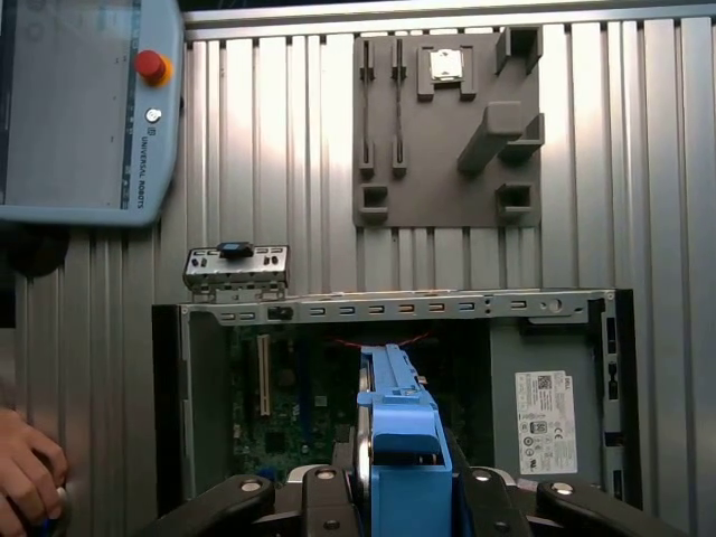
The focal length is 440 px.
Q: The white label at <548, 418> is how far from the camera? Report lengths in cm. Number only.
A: 33.3
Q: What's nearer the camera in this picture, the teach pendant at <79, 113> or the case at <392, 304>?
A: case
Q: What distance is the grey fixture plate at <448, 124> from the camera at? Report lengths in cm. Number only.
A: 49.3
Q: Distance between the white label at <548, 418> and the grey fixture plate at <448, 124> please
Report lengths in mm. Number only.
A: 322
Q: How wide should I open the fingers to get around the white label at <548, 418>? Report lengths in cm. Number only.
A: 4.3
